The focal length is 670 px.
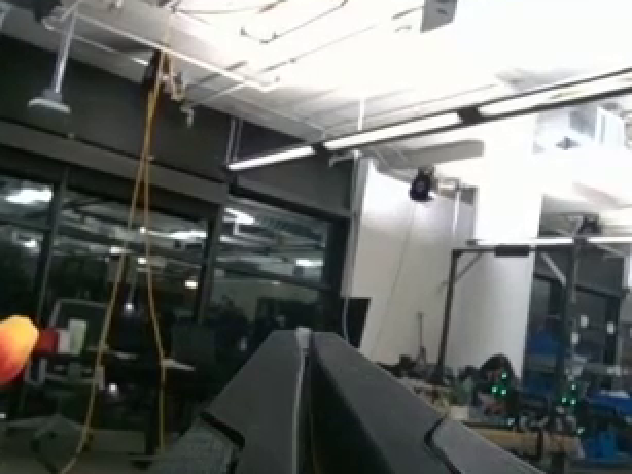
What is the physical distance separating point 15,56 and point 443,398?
358.7cm

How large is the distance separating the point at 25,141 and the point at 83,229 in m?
0.726

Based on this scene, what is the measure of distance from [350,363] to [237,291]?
5.022 m

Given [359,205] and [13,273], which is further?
[359,205]

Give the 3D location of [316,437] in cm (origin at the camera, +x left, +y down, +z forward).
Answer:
(0.0, 2.8, 9.2)

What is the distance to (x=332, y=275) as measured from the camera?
5380mm

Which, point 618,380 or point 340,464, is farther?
point 618,380

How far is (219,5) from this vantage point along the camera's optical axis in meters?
3.759

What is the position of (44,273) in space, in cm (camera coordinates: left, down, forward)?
(189.6, 25.0, 450.5)

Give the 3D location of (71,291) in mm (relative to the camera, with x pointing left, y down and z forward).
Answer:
(1724, 382, 4559)

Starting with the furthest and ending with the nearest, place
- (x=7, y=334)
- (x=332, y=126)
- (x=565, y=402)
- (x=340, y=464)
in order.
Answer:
(x=332, y=126)
(x=565, y=402)
(x=7, y=334)
(x=340, y=464)

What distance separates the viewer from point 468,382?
3.706 m

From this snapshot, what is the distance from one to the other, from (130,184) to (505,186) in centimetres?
279.8

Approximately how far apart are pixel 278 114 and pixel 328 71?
80.3cm

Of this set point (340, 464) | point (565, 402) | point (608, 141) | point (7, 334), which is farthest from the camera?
point (608, 141)

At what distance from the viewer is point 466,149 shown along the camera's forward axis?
518.7cm

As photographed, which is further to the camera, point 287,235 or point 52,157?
point 287,235

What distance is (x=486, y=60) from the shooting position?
3811 millimetres

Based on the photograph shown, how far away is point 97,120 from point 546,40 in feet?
9.914

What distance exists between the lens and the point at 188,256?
4.929 metres

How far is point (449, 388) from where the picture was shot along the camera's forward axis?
3.743 meters

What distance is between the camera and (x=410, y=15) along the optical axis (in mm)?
3609

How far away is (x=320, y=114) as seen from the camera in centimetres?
485.0
